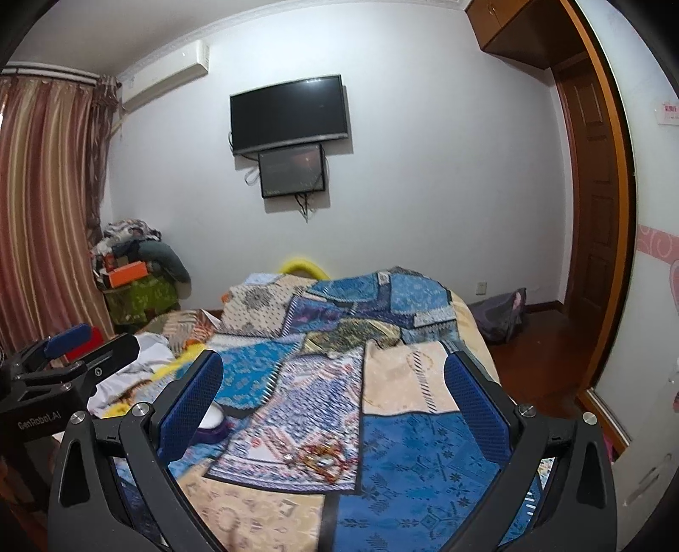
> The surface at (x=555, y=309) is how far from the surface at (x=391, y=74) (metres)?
About 2.230 m
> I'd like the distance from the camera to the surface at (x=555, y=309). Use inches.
About 63.9 in
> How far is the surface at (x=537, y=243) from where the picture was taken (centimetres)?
About 149.8 cm
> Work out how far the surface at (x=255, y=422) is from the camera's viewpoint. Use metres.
About 0.328 m
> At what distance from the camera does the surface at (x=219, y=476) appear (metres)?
About 0.215 m
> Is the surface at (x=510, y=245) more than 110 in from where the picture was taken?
No
